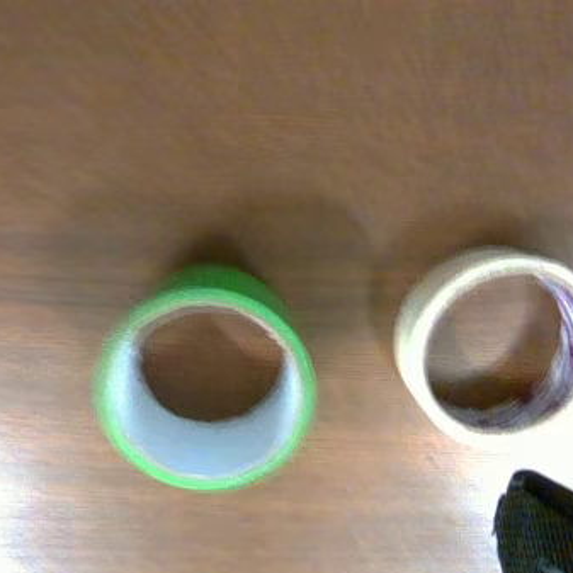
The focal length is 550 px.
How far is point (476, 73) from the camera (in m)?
0.245
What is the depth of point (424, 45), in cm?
24.2
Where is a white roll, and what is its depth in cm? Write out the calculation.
Pixel: (497, 425)
Edge pixels: (442, 262), (558, 419)
Apparent size = √((558 - 442)² + (419 - 262)²) = 195 px
Actual size ≈ 9.2 cm
Depth = focal length · actual size / apparent size = 550 · 9.2 / 195 = 25.9 cm
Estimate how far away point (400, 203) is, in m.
0.259
